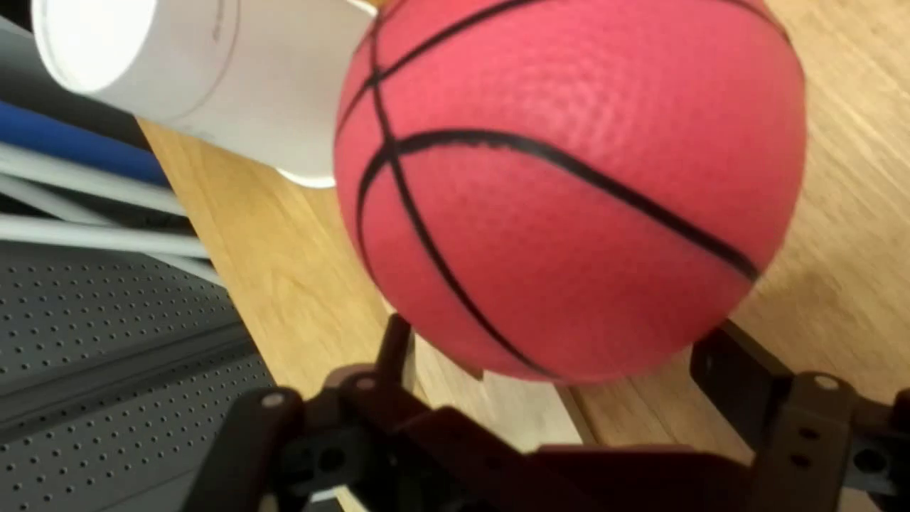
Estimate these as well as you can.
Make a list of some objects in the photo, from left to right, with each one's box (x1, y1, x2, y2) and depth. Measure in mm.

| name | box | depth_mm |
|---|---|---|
| white metal tube | [0, 142, 186, 216] | 591 |
| white metal tube | [0, 175, 224, 287] | 752 |
| white metal tube | [0, 214, 207, 257] | 672 |
| black perforated panel | [0, 242, 238, 385] | 775 |
| black perforated panel | [0, 353, 272, 511] | 717 |
| blue bar | [0, 102, 169, 187] | 855 |
| white paper cup | [33, 0, 375, 188] | 182 |

